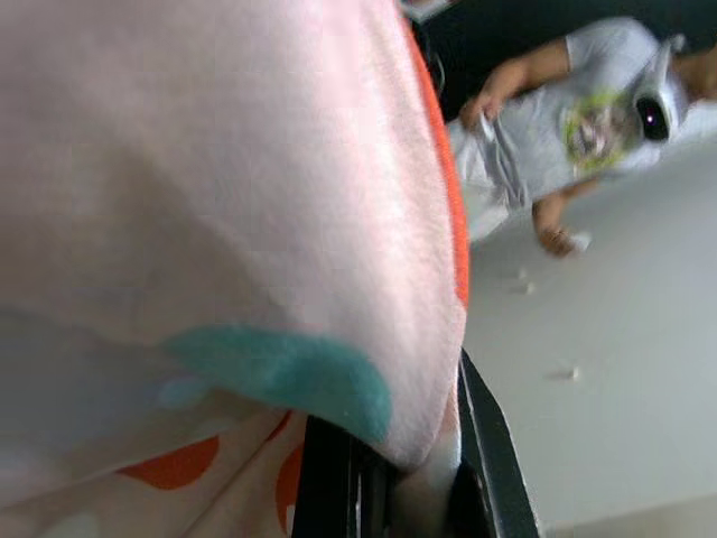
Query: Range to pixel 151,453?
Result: 0.098 m
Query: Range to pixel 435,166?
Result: 0.063 m
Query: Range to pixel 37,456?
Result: 0.093 m
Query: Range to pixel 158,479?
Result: 0.104 m
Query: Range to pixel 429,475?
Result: 0.067 m
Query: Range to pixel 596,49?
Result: 1.124 m
